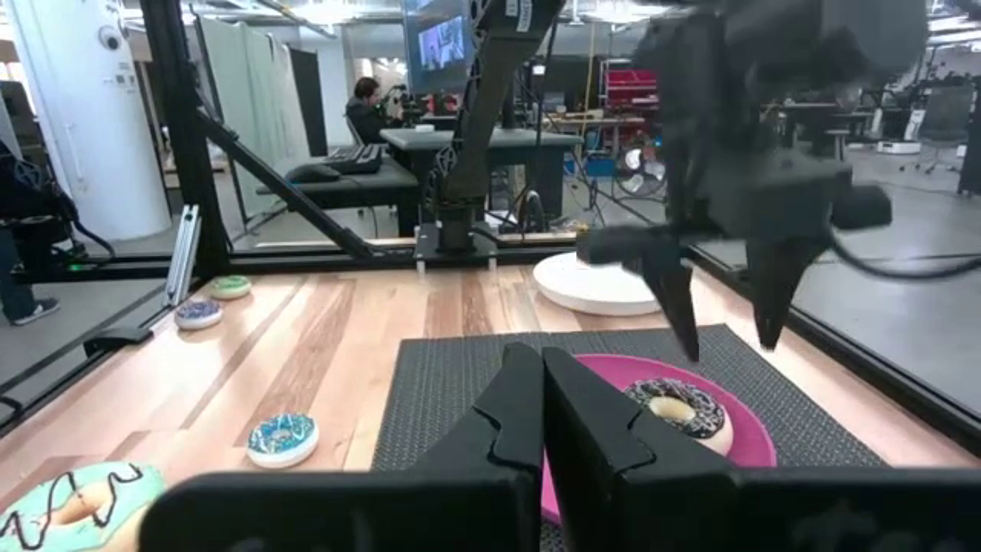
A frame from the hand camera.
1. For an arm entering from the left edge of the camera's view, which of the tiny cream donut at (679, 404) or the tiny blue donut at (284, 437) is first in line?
The tiny blue donut.
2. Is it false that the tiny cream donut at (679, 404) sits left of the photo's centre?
Yes.
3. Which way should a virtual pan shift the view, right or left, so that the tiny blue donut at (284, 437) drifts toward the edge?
Right.
